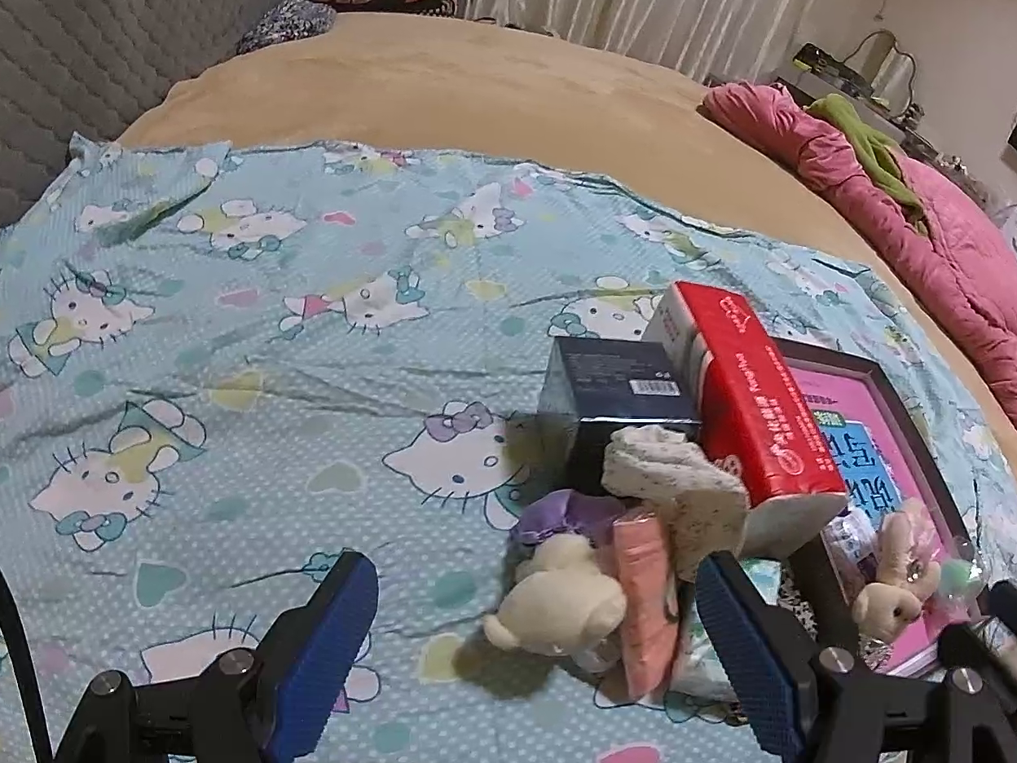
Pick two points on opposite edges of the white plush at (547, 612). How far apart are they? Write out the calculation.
True size ≈ 5.6 cm
Endpoints: (505, 649), (600, 567)
Size in pixels = √((600 − 505)² + (649 − 567)²) = 125 px
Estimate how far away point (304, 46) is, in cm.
77.4
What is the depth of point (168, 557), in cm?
20.1
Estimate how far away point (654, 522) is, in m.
0.221
